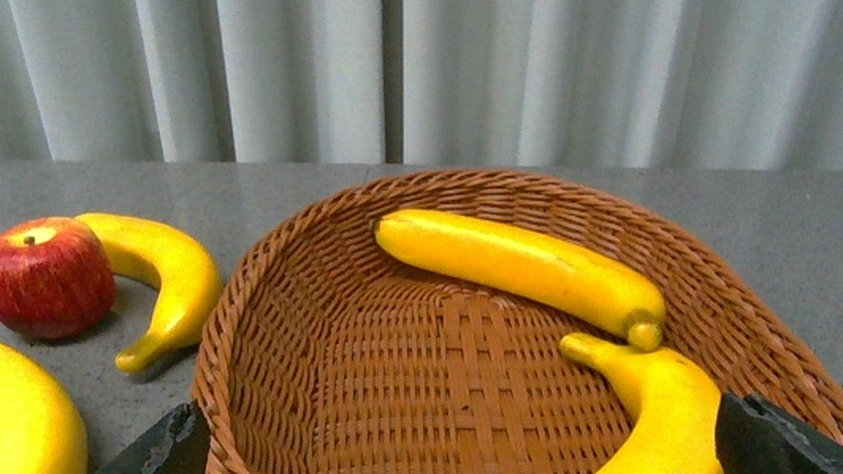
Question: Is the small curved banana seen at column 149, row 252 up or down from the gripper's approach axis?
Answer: Down.

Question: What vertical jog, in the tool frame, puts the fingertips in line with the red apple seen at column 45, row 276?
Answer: Down 10.7 cm.

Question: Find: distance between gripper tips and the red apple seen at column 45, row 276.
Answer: 32.1 cm.

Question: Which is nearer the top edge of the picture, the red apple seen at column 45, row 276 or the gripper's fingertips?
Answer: The red apple seen at column 45, row 276.

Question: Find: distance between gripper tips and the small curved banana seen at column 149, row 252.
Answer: 34.7 cm.

